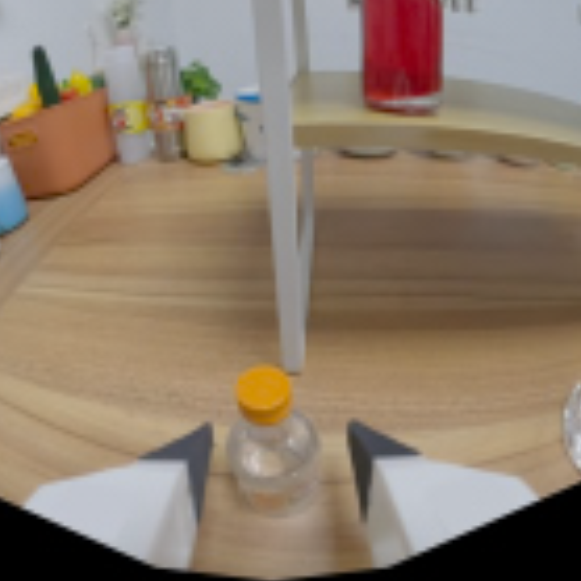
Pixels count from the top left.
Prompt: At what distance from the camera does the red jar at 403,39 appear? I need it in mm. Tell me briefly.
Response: The red jar at 403,39 sits 119 mm from the camera.

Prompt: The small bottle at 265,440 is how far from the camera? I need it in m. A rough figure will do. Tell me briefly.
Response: The distance between the lens and the small bottle at 265,440 is 0.13 m.

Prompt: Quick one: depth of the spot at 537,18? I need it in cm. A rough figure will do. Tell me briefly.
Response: The distance from the camera to the spot at 537,18 is 122 cm.

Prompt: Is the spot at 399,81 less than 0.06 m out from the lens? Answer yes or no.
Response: no

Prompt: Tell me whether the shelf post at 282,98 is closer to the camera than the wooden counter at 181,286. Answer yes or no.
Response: yes

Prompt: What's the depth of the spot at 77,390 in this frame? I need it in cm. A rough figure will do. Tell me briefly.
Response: The spot at 77,390 has a depth from the camera of 22 cm.

